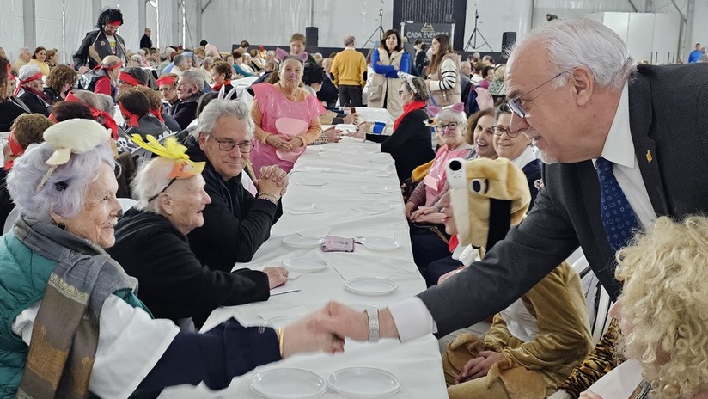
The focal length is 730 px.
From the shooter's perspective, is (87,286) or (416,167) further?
(416,167)

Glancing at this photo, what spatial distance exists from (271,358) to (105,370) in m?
0.36

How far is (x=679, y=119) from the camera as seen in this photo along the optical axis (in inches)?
58.7

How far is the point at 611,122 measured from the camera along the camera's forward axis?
158 cm

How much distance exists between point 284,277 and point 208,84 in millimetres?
7358

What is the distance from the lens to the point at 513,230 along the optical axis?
6.52 ft

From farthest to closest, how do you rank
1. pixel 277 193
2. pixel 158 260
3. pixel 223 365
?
pixel 277 193 → pixel 158 260 → pixel 223 365

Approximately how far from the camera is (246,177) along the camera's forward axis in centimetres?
384

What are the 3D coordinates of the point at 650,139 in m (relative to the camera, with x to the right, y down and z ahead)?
(0.62, -0.12, 1.52)

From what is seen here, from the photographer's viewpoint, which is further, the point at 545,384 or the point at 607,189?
the point at 545,384

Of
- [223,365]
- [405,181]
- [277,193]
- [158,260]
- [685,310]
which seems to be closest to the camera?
[685,310]

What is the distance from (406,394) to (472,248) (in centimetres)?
140

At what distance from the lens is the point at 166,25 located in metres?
20.0

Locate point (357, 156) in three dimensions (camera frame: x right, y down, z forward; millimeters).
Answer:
(23, -335, 5719)

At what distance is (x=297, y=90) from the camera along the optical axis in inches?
215

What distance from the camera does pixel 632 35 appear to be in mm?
20649

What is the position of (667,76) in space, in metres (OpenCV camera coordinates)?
(0.67, -0.26, 1.55)

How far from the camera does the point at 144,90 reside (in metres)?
5.00

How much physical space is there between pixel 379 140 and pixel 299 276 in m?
4.29

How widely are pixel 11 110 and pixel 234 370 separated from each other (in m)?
4.66

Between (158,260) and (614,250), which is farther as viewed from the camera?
(158,260)

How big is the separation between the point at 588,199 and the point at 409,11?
19.8 m

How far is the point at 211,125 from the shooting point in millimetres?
3144
